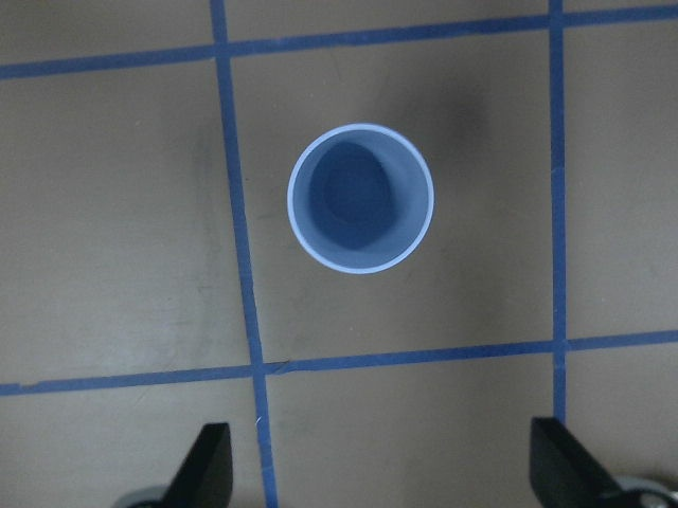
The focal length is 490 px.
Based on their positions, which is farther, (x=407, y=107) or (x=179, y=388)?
(x=179, y=388)

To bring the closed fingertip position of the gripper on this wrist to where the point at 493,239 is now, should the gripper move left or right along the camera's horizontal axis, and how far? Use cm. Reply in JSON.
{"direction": "right", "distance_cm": 10.2}

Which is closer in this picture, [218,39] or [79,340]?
[218,39]

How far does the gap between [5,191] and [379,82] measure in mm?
286

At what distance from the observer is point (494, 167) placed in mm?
361

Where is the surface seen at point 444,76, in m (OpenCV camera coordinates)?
(0.073, -0.126, 0.349)

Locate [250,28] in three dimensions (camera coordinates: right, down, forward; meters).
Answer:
(-0.063, -0.158, 0.344)

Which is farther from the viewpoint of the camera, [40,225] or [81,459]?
[81,459]

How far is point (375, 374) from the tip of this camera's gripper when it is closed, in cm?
23.2

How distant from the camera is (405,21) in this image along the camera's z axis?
0.343m

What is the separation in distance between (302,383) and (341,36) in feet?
0.855

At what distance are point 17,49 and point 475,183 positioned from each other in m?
0.341

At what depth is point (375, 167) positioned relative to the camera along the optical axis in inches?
14.12

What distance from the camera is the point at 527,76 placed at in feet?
1.146

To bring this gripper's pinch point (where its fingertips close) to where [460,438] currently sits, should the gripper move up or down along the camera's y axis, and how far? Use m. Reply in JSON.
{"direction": "down", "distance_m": 0.092}

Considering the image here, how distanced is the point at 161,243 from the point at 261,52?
157 millimetres

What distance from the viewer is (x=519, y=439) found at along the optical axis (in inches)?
15.66

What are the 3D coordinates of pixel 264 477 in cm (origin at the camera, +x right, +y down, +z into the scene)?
(-6.3, 18.4, 40.3)

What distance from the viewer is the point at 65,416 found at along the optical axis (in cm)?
39.4

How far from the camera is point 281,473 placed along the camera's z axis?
40.3 centimetres

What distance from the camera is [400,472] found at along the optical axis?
403mm

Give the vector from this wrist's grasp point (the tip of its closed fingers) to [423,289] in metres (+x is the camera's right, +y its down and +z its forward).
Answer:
(0.051, -0.031, 0.217)

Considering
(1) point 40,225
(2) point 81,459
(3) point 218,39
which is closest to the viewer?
(3) point 218,39

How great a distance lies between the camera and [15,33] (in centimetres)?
34.4

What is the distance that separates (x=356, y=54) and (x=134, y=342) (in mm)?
273

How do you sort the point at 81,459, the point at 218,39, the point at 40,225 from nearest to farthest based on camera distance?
the point at 218,39, the point at 40,225, the point at 81,459

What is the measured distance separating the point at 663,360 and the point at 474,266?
171mm
